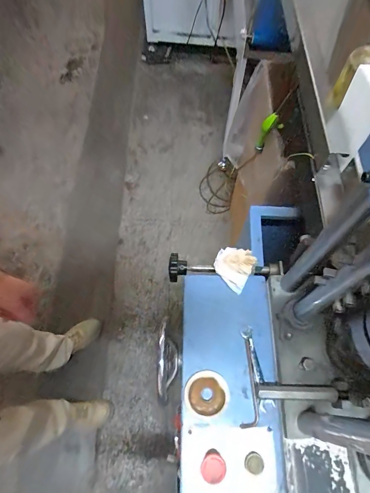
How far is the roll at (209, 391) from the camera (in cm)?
49.2
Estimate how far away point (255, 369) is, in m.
0.507
